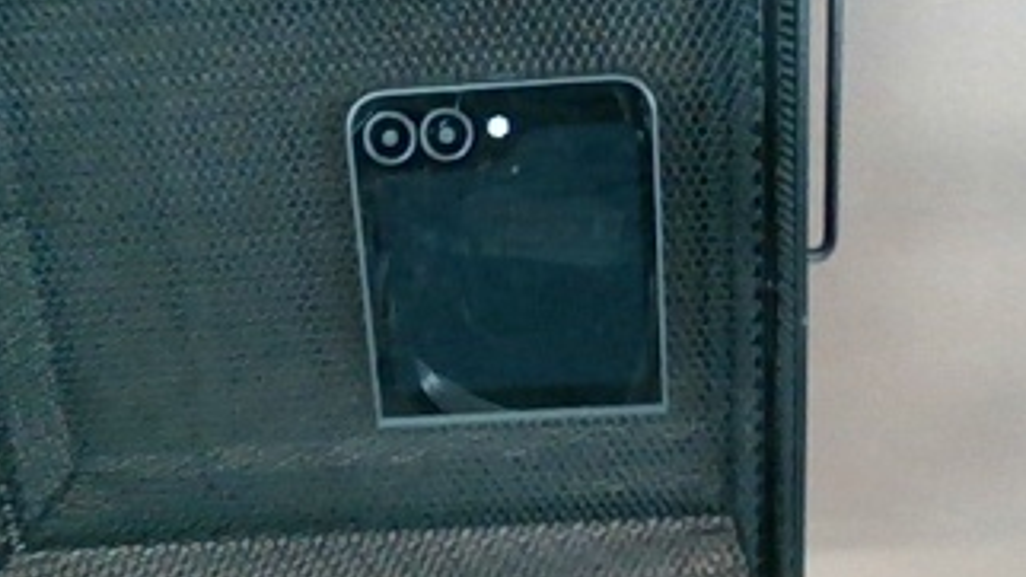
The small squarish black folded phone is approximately 0.07 m in width.
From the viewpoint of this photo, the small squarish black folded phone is 0.29 m away.
